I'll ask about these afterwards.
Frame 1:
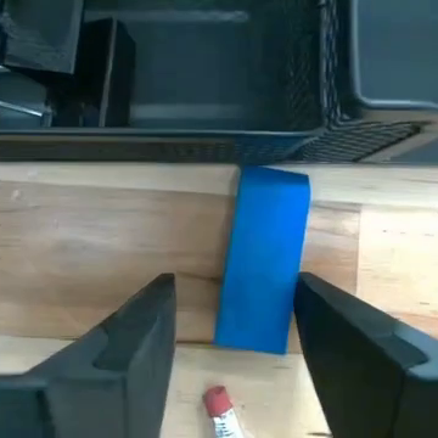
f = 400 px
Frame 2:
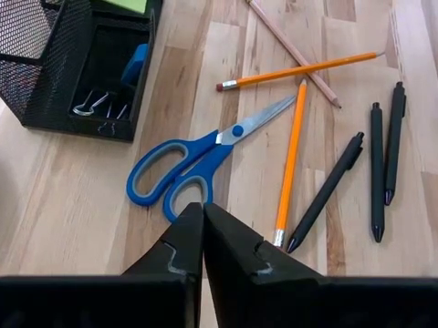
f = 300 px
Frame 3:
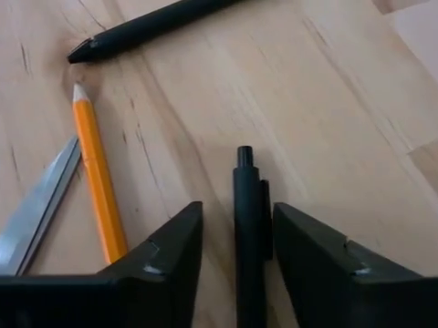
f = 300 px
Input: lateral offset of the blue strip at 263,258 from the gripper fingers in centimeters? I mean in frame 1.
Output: 0.6cm right
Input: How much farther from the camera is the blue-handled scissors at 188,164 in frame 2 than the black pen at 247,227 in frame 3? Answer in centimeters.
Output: 15.9cm
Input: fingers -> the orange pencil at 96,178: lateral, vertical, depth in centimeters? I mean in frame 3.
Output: 5.3cm left; 1.5cm up; 0.2cm forward
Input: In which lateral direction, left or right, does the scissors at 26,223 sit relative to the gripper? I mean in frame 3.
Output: Left
